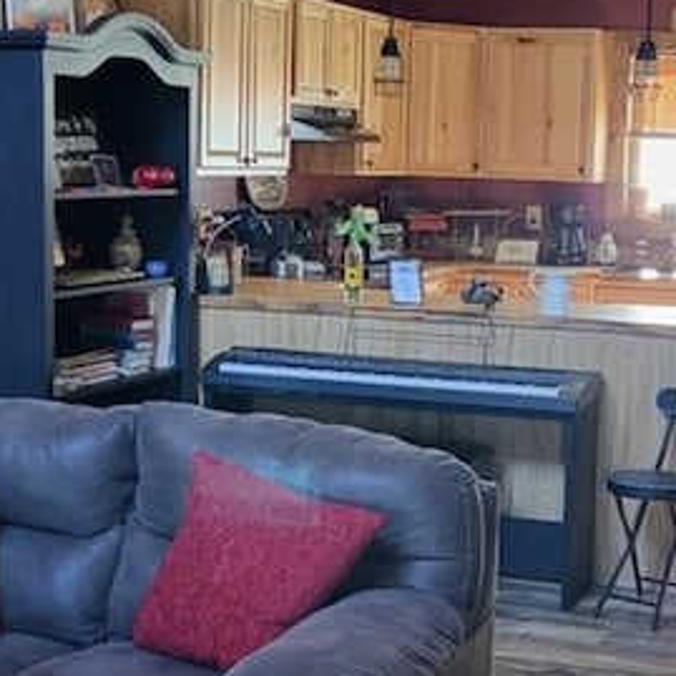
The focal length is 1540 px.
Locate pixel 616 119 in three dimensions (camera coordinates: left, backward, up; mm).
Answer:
(-1549, -8488, 1215)

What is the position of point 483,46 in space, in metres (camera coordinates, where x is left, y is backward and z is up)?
(-0.80, -8.40, 1.59)

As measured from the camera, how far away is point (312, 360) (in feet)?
18.1

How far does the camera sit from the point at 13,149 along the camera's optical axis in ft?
16.7

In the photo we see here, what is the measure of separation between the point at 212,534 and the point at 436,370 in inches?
91.3

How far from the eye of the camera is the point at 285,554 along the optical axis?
304 centimetres

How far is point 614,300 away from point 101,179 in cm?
305

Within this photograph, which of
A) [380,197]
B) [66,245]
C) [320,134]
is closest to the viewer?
[66,245]

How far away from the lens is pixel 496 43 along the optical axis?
27.5 ft

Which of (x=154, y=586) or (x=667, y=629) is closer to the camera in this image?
(x=154, y=586)

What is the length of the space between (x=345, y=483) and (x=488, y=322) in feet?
7.83

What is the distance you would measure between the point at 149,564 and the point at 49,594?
0.24 m

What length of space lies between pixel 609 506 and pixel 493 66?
3.62 metres

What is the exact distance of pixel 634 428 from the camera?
5.35 meters

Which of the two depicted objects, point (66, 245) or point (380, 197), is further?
point (380, 197)

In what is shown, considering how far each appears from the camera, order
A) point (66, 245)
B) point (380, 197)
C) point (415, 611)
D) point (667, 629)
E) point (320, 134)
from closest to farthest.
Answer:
point (415, 611) < point (667, 629) < point (66, 245) < point (320, 134) < point (380, 197)

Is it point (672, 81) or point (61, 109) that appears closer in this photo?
point (61, 109)

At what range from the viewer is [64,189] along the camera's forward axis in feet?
17.8

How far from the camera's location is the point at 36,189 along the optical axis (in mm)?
5080

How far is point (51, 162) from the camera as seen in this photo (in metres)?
5.12

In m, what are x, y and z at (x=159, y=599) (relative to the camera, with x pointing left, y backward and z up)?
(0.36, -3.17, -0.53)

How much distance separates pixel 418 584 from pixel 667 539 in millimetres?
2468

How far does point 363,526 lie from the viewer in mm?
3047
